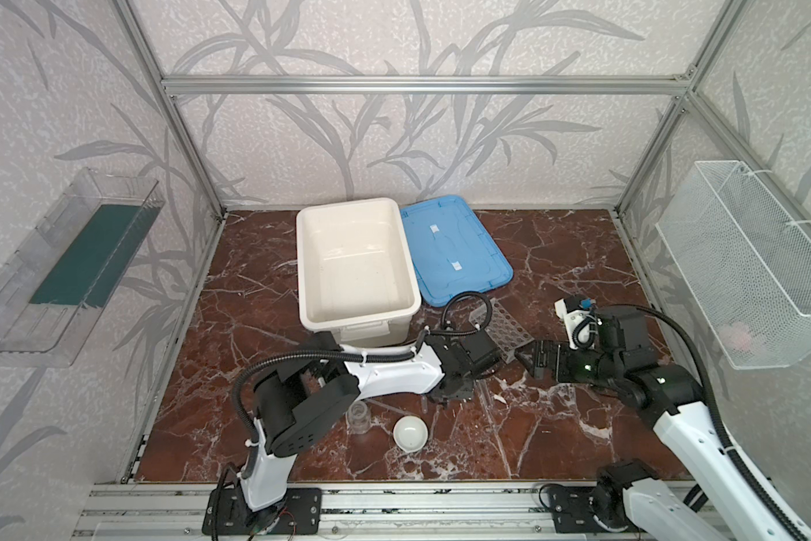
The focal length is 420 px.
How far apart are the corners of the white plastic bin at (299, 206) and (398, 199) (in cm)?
23.3
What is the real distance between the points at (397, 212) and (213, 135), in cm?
52.1
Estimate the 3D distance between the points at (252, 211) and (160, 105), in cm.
36.3
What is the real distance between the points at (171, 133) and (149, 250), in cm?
29.6
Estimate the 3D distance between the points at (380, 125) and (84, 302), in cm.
73.1
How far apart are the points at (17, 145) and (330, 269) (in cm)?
64.4
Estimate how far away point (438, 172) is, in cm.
119.6
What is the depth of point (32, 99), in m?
0.658
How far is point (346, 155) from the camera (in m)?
1.144
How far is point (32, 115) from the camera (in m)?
0.653
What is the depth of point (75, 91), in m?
0.742
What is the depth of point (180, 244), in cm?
109.4
